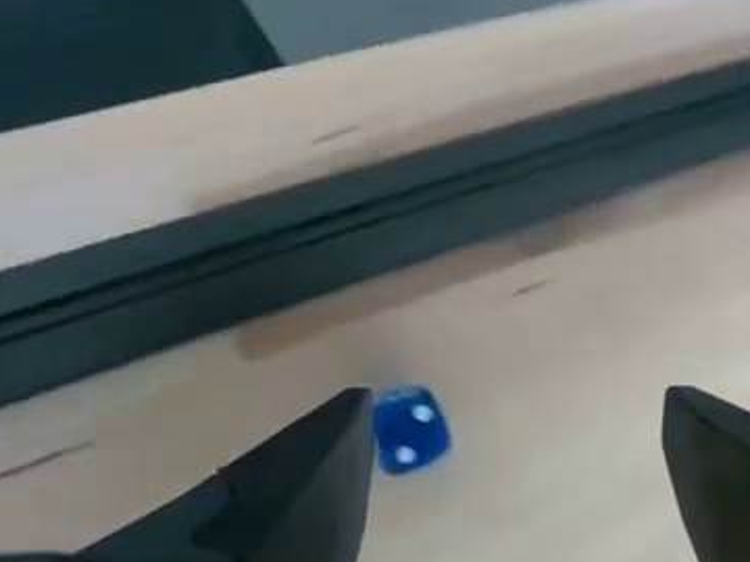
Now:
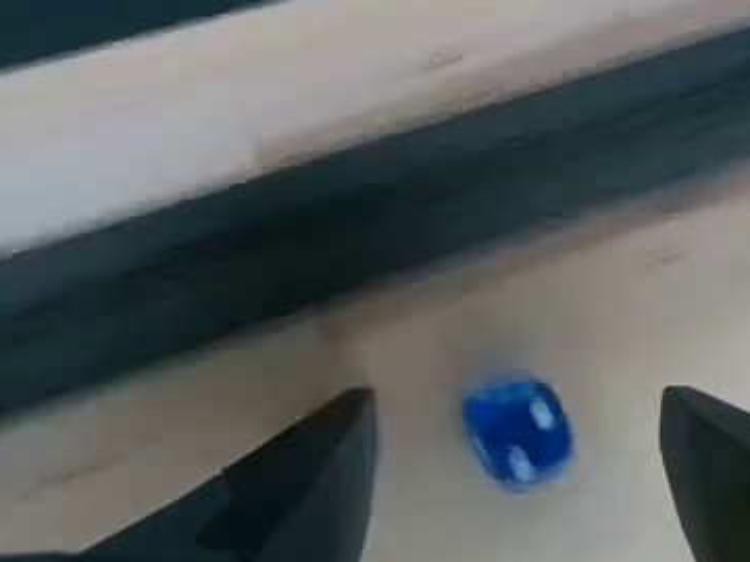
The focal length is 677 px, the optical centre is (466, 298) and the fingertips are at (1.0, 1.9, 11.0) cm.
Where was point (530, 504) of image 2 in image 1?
[413, 490]
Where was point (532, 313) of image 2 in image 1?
[418, 330]
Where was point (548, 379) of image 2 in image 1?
[428, 385]
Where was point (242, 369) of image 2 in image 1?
[169, 376]
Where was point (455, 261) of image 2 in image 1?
[352, 288]
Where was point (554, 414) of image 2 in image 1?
[433, 413]
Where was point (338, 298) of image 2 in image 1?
[251, 318]
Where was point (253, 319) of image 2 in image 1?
[179, 336]
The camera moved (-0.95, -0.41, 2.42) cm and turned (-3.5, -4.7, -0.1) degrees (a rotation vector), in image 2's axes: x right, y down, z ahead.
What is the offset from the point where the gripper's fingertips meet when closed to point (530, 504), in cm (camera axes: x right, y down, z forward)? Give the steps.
Same point in image 1: (413, 490)
Lens distortion: small
Without the rotation = (413, 490) rotated by (3.5, 4.7, 0.1) degrees = (469, 445)
Parallax in x = 469 - 530 = -61 px
Pixels from centre = 469 - 466 = 3 px
Depth = (focal length * move right - pixels from centre * move ahead) / parallax = (677 * (-0.95) - 3 * 2.42) / (-61) = (-643.15 - 7.26) / (-61) = -650.41 / (-61) = 10.7 cm
Right of the camera = (x - centre x) * depth / focal length = (530 - 466) * 10.7 / 677 = 1.0 cm
Down from the camera = (y - centre y) * depth / focal length = (504 - 298) * 10.7 / 677 = 3.3 cm
Offset = (right, down, depth) - fingertips = (1.0, 3.3, 10.7) - (1.0, 1.9, 11.0) = (0.0, 1.4, -0.3) cm
Would closing now pinch that exact spot? maybe
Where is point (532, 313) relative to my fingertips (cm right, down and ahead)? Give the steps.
Same point in image 1: (418, 330)
Lens distortion: small
Without the rotation = (418, 330) rotated by (3.5, 4.7, 0.1) degrees = (474, 289)
Parallax in x = 474 - 532 = -58 px
Pixels from centre = 474 - 466 = 8 px
Depth = (focal length * move right - pixels from centre * move ahead) / parallax = (677 * (-0.95) - 8 * 2.42) / (-58) = (-643.15 - 19.36) / (-58) = -662.51 / (-58) = 11.4 cm
Right of the camera = (x - centre x) * depth / focal length = (532 - 466) * 11.4 / 677 = 1.1 cm
Down from the camera = (y - centre y) * depth / focal length = (313 - 298) * 11.4 / 677 = 0.3 cm
Offset = (right, down, depth) - fingertips = (1.1, 0.3, 11.4) - (1.0, 1.9, 11.0) = (0.1, -1.6, 0.4) cm
Would closing now pinch that exact spot? maybe
